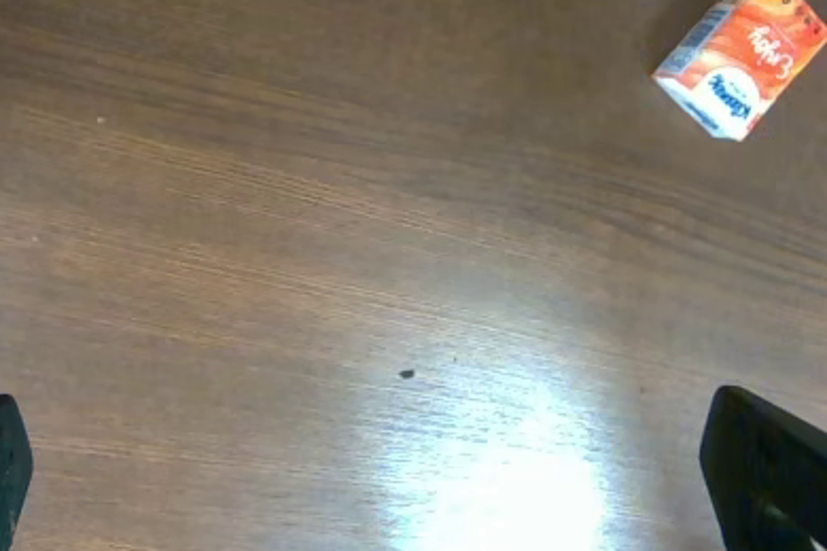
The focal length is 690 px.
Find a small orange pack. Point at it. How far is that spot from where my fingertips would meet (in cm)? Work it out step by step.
Where the fingertips would meet: at (364, 429), depth ~ 9.5 cm
Small orange pack: at (762, 34), depth ~ 34.6 cm
Forward = object depth - fingertip depth = 34.6 - 9.5 = 25.1 cm
Right of the fingertips ~ 19.8 cm
Down from the fingertips ~ -11.0 cm
Total distance = sqrt(forward**2 + right**2 + down**2) = sqrt(25.1**2 + 19.8**2 + (-11.0)**2) = 33.8 cm
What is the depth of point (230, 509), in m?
0.37
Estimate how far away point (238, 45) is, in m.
0.32
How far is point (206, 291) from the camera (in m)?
0.34
